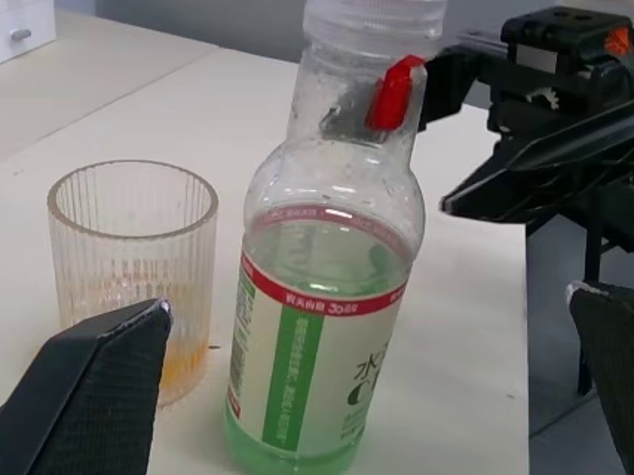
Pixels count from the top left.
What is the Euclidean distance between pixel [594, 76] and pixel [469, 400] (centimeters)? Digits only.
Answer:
17.2
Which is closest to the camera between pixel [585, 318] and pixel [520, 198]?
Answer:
pixel [585, 318]
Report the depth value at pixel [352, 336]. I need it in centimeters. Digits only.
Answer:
20.1
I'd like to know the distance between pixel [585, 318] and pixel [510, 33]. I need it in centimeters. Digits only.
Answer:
15.4
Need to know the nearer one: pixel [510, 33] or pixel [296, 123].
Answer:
pixel [296, 123]
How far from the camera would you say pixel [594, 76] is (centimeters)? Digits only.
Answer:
20.1
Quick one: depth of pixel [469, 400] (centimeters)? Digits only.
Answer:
30.2
